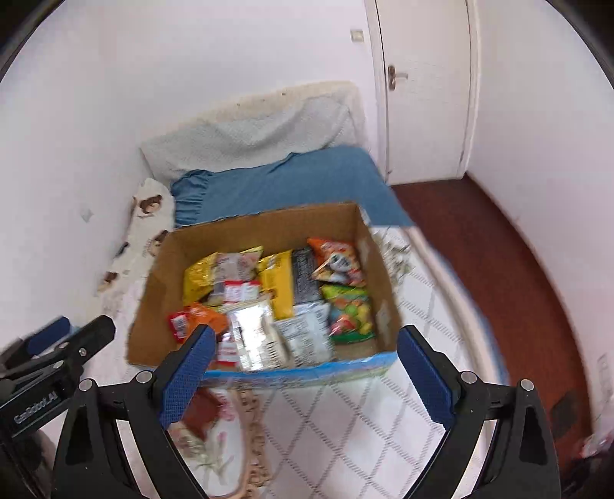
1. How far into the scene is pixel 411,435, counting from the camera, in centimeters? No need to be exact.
Roughly 23 centimeters from the viewpoint.
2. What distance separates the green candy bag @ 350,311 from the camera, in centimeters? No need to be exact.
The green candy bag @ 350,311 sits about 32 centimeters away.
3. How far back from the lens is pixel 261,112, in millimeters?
It's about 1146 millimeters away.
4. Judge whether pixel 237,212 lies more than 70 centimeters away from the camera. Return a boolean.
true
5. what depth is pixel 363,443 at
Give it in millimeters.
It's about 231 millimeters away.
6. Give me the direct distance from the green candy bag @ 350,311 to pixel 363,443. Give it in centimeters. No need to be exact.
About 18 centimeters apart.
